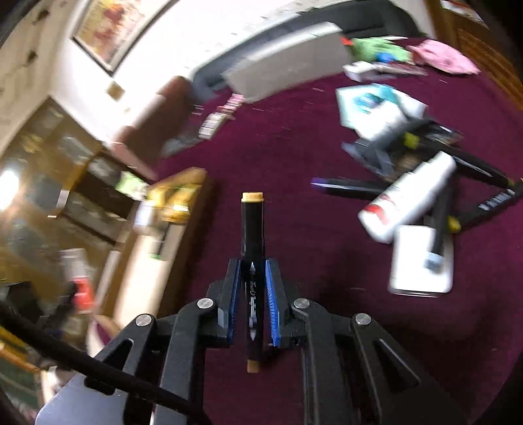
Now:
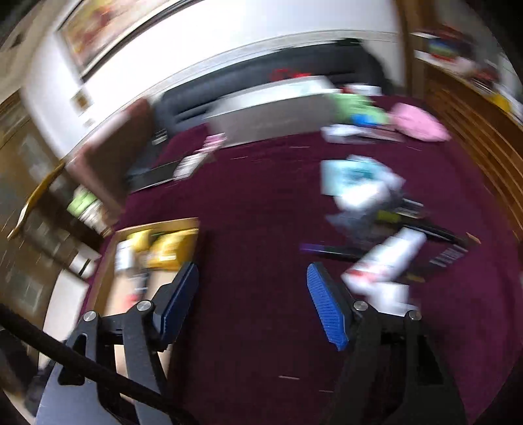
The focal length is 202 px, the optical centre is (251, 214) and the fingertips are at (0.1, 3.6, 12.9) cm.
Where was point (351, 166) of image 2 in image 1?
[361, 93]
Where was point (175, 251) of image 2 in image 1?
[186, 201]
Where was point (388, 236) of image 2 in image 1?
[417, 166]
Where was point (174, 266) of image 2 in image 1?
[186, 217]
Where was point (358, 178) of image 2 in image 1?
[372, 106]
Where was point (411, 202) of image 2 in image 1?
[441, 128]
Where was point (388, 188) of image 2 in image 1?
[401, 110]
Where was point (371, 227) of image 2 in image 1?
[399, 157]
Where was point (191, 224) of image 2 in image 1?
[201, 174]
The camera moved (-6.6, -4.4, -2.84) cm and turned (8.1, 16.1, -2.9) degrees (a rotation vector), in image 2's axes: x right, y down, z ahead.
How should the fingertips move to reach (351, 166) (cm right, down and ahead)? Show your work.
In image 1: (361, 93)
Lens distortion: too large to triangulate
Estimated depth ~ 27.3 cm
Right of the camera ~ 15.2 cm
Down from the camera ~ -7.3 cm
From the fingertips = (right, down, depth) - fingertips = (15.2, -7.3, 27.3) - (0.1, 3.6, 12.9) = (15.1, -10.9, 14.4) cm
Between the fingers? no
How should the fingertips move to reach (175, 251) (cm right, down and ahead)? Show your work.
In image 1: (186, 201)
Lens distortion: small
With the camera's turn undone = (186, 201) rotated by (-8.1, -16.1, 2.9) degrees = (115, 225)
Shift in x = 115 - 175 = -60 px
Pixels from centre = 115 - 251 = -136 px
Depth = (focal length * move right - pixels from centre * move ahead) / shift = (202 * (-6.6) - (-136) * (-2.84)) / (-60) = (-1333.2 - 386.24) / (-60) = -1719.44 / (-60) = 28.7 cm
Right of the camera ~ -11.6 cm
Down from the camera ~ 5.5 cm
From the fingertips = (right, down, depth) - fingertips = (-11.6, 5.5, 28.7) - (0.1, 3.6, 12.9) = (-11.7, 1.9, 15.8) cm
Between the fingers? no
